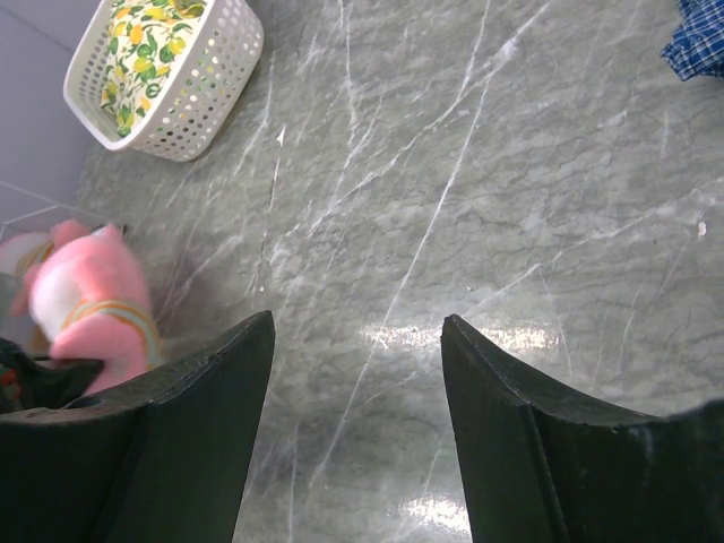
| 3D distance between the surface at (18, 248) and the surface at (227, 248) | 0.336 metres |
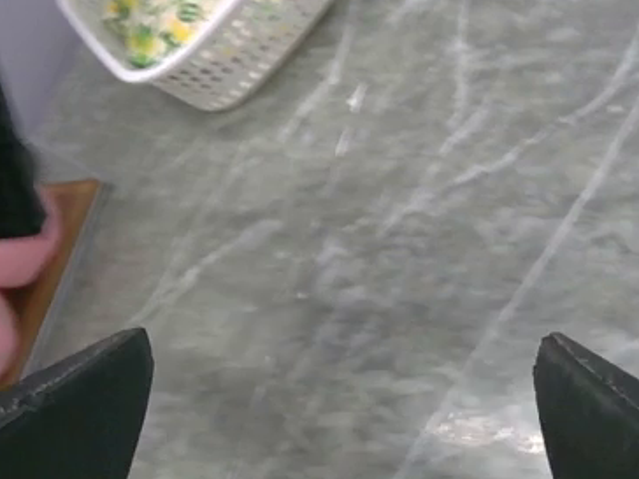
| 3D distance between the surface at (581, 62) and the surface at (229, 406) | 0.319 metres |
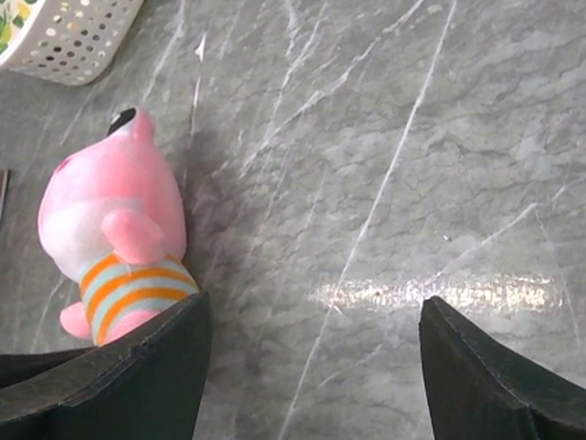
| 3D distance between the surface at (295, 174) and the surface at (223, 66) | 0.126 metres |
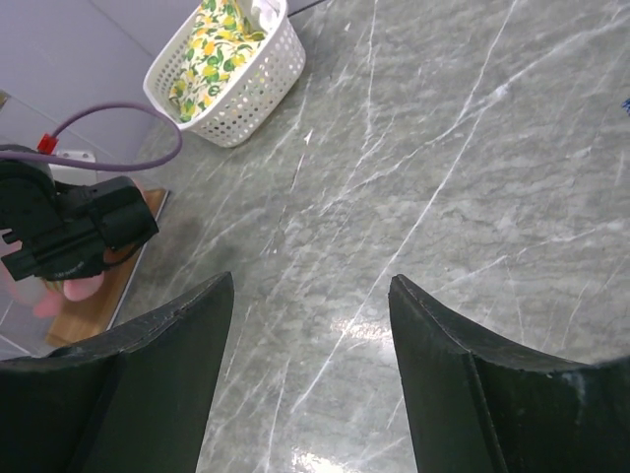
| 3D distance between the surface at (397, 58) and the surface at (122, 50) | 0.674 metres |
